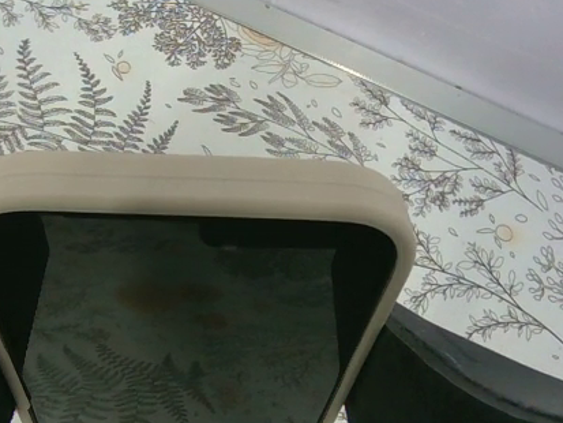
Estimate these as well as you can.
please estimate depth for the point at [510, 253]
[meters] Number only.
0.326
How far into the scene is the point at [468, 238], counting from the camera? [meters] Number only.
0.323
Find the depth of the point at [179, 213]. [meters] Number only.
0.082
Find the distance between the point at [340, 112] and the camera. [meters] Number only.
0.332
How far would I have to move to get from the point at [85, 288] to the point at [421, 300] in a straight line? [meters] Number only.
0.236
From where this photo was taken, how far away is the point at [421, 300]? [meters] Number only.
0.306
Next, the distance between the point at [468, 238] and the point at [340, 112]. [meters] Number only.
0.094
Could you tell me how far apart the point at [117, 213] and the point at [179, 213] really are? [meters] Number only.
0.009
